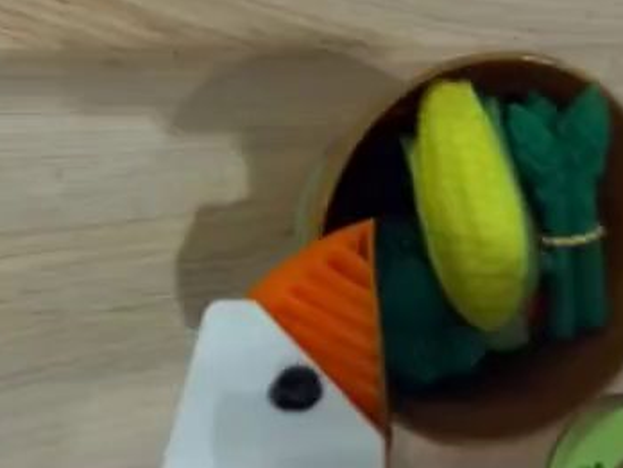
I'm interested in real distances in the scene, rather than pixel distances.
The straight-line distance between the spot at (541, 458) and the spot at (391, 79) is 21.1 cm.
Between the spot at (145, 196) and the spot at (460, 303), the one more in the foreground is the spot at (460, 303).
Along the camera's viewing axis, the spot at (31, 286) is 28.1 cm out.
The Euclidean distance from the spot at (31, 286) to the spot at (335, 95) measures 15.3 cm.
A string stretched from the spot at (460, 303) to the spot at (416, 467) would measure 14.0 cm.
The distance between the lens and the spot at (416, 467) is 31.9 cm.
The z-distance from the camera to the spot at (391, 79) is 30.6 cm.
